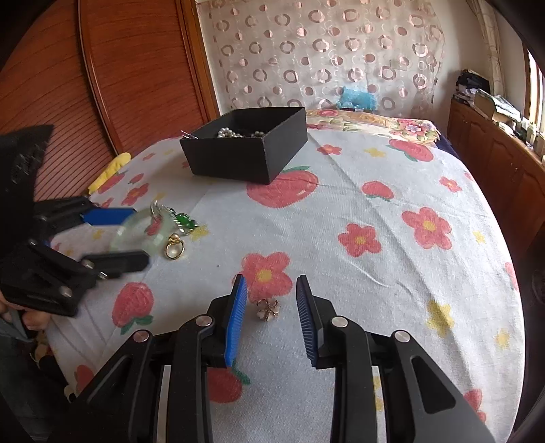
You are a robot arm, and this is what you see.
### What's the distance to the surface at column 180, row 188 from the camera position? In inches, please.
Depth: 10.2 in.

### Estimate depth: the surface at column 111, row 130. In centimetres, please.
The camera is 66.3 cm from the surface at column 111, row 130.

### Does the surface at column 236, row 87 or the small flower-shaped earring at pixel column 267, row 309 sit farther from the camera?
The surface at column 236, row 87.

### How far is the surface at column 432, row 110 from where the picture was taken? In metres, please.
Depth: 1.292 m.

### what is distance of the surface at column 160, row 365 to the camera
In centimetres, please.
It's about 6.1 cm away.

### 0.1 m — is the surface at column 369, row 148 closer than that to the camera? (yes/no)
no

